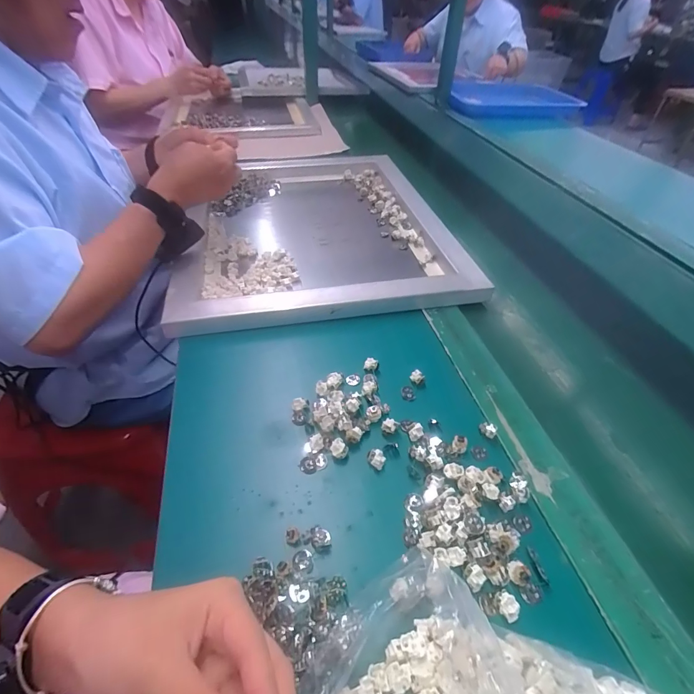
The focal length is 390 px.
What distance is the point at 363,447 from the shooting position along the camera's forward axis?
0.375 metres

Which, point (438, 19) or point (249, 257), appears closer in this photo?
point (249, 257)

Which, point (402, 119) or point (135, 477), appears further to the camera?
point (402, 119)

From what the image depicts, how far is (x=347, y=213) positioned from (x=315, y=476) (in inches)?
20.20

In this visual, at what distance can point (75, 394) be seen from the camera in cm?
59.3

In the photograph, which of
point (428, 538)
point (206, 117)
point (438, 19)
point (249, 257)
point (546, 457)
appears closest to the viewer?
point (428, 538)

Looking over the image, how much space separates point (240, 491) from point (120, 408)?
0.412 meters

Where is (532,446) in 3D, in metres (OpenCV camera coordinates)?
(0.175, 0.093, 0.372)

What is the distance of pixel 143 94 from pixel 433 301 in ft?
3.995

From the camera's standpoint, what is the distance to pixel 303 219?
2.240 feet

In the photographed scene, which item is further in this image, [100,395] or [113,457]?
[113,457]

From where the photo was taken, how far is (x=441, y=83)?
1340mm

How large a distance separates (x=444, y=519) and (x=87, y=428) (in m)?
0.661

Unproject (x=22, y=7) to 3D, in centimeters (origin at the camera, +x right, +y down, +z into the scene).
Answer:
(-36.7, -38.3, 44.2)

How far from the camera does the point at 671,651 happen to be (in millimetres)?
260

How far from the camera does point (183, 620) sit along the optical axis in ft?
0.646

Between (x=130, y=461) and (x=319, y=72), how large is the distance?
60.47 inches

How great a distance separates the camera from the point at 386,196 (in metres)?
0.749

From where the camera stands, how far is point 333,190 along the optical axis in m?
0.817

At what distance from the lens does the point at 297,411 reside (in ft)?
1.285

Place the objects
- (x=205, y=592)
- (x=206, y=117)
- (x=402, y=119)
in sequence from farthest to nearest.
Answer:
(x=402, y=119)
(x=206, y=117)
(x=205, y=592)

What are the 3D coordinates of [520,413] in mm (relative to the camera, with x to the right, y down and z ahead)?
(177, 68, 402)

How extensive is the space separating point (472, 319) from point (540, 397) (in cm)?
14.8
